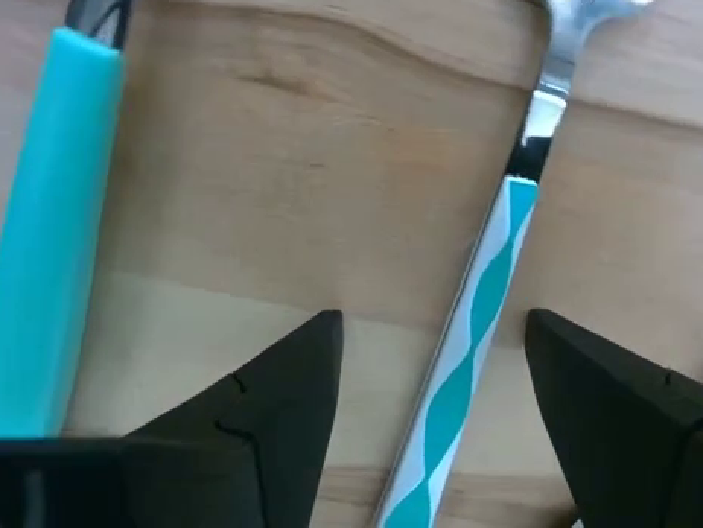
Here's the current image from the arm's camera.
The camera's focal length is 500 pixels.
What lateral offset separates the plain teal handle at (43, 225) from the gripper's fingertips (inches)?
2.7 in left, approximately.
